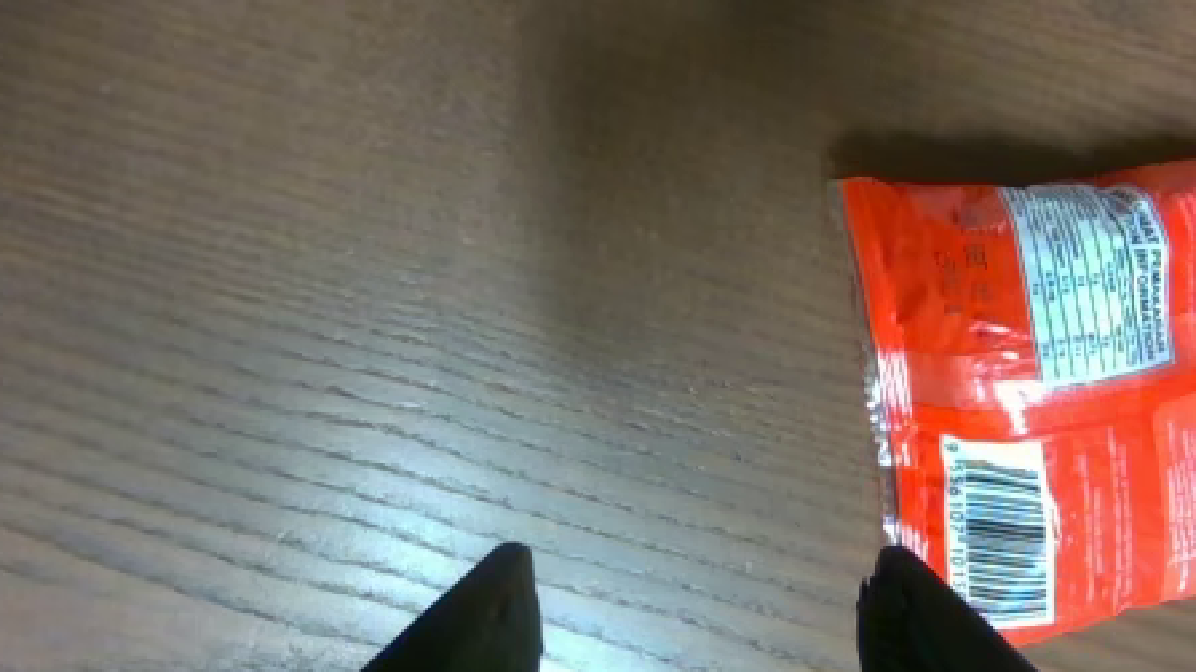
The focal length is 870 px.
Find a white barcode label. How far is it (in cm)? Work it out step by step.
Location: (999, 510)
Opposite edges: (945, 533), (1055, 530)
Apparent size = sqrt((1055 - 945)^2 + (533 - 530)^2) = 110 px
Real size: about 2.2 cm
Depth = focal length * real size / apparent size = 870 * 2.2 / 110 = 17.4 cm
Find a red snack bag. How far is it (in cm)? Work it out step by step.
Location: (1173, 333)
Opposite edges: (1156, 168), (1195, 592)
Apparent size = sqrt((1195 - 1156)^2 + (592 - 168)^2) = 426 px
Real size: about 9.3 cm
Depth = focal length * real size / apparent size = 870 * 9.3 / 426 = 19.0 cm
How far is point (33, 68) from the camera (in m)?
0.176
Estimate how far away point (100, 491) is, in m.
0.182
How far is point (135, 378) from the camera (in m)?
0.182
